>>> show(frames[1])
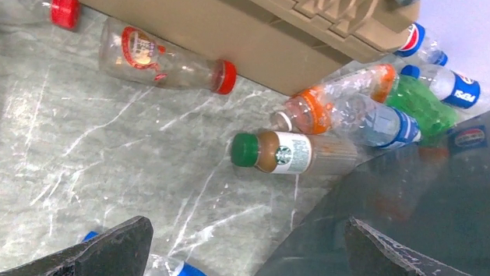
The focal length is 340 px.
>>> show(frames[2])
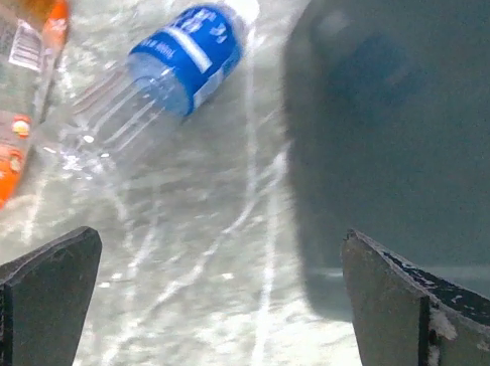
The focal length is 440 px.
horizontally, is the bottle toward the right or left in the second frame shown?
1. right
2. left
2.
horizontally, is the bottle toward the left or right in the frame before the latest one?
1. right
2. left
2.
